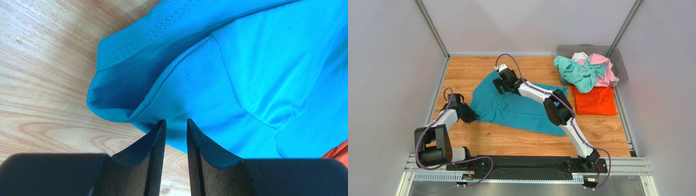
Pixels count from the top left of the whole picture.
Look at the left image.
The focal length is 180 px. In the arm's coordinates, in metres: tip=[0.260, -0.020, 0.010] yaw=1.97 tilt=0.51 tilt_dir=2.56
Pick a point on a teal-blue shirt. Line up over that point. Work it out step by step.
Teal-blue shirt: at (229, 73)
Going straight down, the gripper lands at: (175, 121)
Gap right in the image: about 0.045 m
Gap up in the image: about 0.038 m
Image right, in the arm's axes = (cos(yaw), sin(yaw)) = (cos(1.97), sin(1.97)) = (-0.389, 0.921)
Image up, in the arm's axes = (-sin(yaw), cos(yaw)) = (-0.921, -0.389)
Move = gap right * image right + gap up * image up = 0.045 * (-0.389, 0.921) + 0.038 * (-0.921, -0.389) = (-0.053, 0.027) m
Target = tip + move = (0.260, -0.020) + (-0.053, 0.027) = (0.207, 0.007) m
Distance to move = sqrt((-0.053)^2 + 0.027^2) = 0.059 m
Lined up before the move (within 0.02 m)? 0.059 >= 0.02, so no
